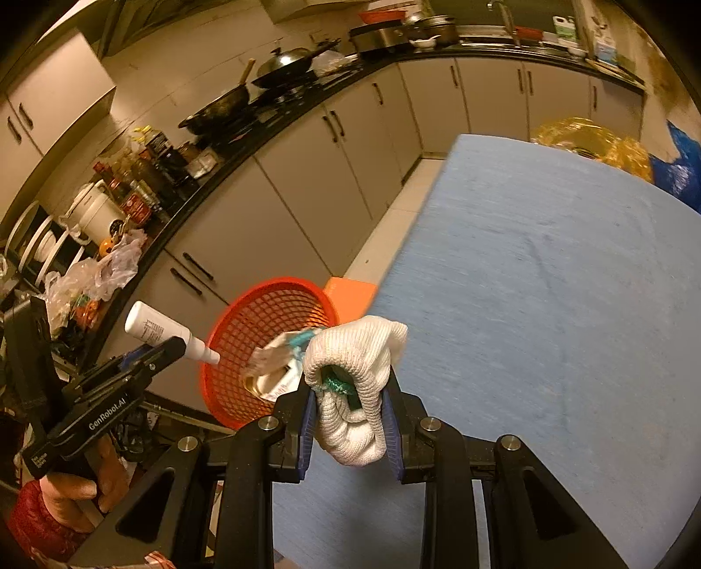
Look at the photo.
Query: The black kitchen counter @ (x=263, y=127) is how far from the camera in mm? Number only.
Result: 741
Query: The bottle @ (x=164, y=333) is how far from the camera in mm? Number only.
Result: 194
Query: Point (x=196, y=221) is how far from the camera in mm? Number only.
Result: 656
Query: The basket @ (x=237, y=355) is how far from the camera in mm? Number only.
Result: 392
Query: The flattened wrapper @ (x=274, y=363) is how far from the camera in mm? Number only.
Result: 372
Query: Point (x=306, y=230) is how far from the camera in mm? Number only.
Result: 1027
